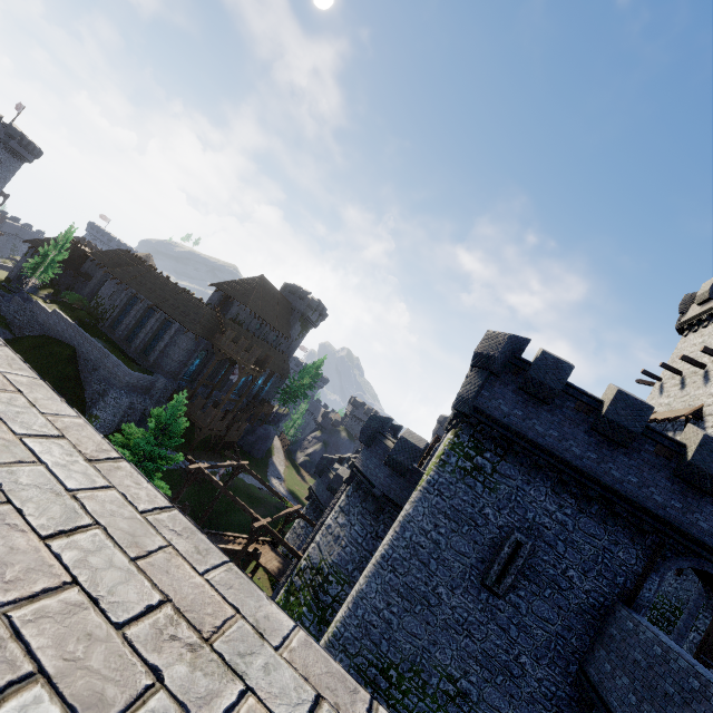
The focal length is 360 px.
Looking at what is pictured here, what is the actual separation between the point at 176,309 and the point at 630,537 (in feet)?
141

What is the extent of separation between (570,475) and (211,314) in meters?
39.2

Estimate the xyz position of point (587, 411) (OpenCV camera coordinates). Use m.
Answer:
(9.17, 2.19, 14.14)

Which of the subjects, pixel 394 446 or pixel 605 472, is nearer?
pixel 605 472

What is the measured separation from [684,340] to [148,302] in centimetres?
5113

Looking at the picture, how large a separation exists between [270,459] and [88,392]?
114ft

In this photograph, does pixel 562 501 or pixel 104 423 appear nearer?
pixel 562 501

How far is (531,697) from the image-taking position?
12750 millimetres

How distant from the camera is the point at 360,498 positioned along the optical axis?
796 inches

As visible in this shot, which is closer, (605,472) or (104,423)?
(605,472)

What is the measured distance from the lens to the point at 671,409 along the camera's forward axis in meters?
22.8

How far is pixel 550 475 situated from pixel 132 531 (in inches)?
635

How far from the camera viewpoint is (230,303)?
5444 centimetres

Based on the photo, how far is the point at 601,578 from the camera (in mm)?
13180

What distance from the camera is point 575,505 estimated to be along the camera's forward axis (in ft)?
45.6

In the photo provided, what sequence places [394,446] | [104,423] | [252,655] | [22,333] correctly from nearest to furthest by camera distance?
1. [252,655]
2. [394,446]
3. [104,423]
4. [22,333]

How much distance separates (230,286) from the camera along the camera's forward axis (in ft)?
168

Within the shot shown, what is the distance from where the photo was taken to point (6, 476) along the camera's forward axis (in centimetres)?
123

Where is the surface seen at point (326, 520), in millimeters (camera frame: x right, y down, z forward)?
(-1809, 10069, 21844)

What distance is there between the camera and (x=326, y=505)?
31125 millimetres

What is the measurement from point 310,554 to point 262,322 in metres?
38.5

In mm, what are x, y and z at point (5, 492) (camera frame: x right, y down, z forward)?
(-1146, 445, 1162)

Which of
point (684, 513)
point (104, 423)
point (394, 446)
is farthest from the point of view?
point (104, 423)
